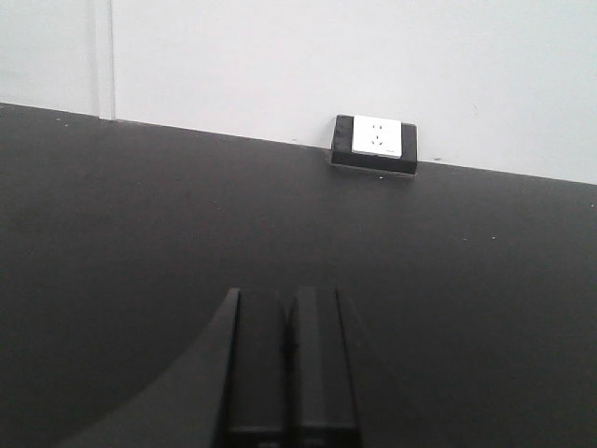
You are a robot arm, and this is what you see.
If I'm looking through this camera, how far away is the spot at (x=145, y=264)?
approximately 0.453 m
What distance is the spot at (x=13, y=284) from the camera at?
approximately 0.403 m
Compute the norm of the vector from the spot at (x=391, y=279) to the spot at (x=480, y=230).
approximately 0.214 m
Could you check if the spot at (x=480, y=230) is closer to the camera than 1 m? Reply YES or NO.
YES
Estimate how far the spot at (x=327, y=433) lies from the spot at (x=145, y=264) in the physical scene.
approximately 0.410 m
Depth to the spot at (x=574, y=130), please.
approximately 0.839 m
